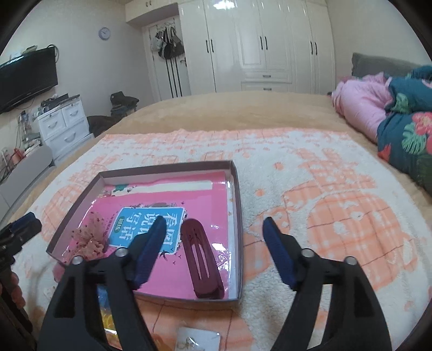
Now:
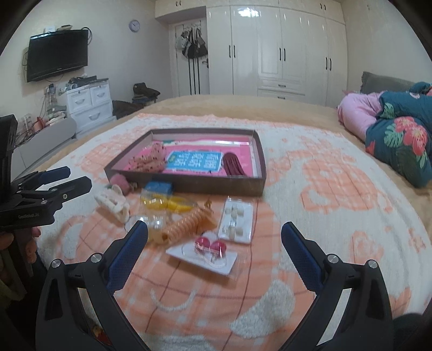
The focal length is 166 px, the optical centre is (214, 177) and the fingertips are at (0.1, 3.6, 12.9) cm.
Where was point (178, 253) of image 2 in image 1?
out of view
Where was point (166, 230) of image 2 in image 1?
out of view
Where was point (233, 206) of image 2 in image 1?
[188, 340]
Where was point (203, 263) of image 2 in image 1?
out of view
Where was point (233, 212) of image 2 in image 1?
[189, 348]
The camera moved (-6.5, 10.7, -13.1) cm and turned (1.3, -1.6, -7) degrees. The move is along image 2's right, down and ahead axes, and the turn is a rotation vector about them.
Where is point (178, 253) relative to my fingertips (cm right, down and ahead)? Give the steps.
Same point in image 1: out of view, so can't triangulate
Depth ≈ 15.8 cm
Right of the camera ≈ -3.8 cm
Down from the camera ≈ 7.9 cm
Offset = (right, down, depth) - fingertips = (-3.8, 7.9, 15.8) - (0.1, 3.6, 12.9) = (-3.9, 4.3, 2.9) cm
Between the fingers? no
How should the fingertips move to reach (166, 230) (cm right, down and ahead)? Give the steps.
Same point in image 1: out of view, so can't triangulate
Depth ≈ 17.2 cm
Right of the camera ≈ -5.2 cm
Down from the camera ≈ 5.9 cm
Offset = (right, down, depth) - fingertips = (-5.2, 5.9, 17.2) - (0.1, 3.6, 12.9) = (-5.3, 2.3, 4.3) cm
Between the fingers? no
